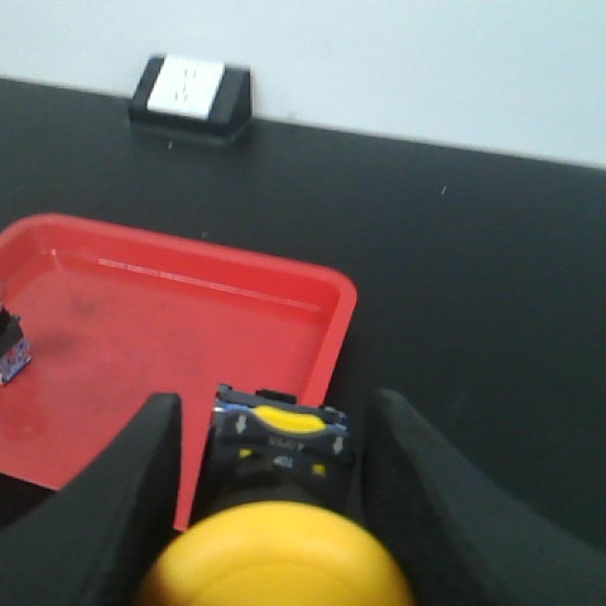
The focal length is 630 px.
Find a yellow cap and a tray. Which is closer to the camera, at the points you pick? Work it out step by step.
Yellow cap: at (269, 552), depth ≈ 8.2 cm
Tray: at (131, 312), depth ≈ 54.0 cm
Depths: 8.2 < 54.0
Closer: yellow cap
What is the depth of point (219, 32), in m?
0.834
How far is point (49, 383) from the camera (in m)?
0.474
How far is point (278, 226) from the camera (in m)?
0.658
